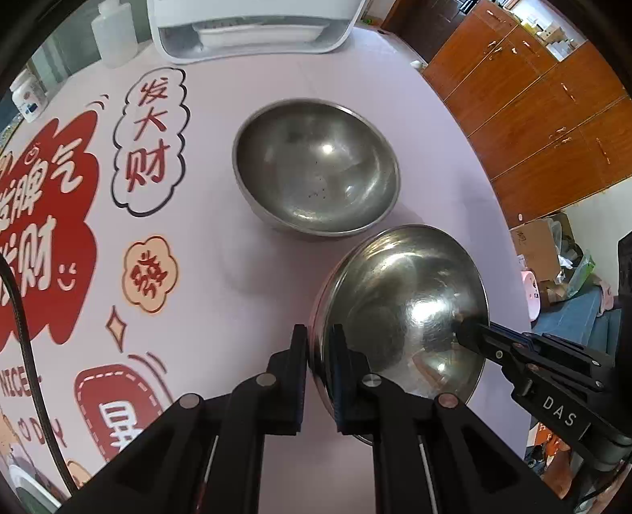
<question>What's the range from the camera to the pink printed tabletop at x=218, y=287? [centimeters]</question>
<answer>16.9</answer>
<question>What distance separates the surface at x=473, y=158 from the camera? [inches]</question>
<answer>11.4</answer>
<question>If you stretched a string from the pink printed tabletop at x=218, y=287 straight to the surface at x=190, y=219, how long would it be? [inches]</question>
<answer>2.3</answer>
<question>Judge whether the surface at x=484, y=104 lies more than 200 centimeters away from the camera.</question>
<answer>no</answer>
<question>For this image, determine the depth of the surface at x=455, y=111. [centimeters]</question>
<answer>136.6</answer>
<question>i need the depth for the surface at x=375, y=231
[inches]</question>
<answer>8.1</answer>
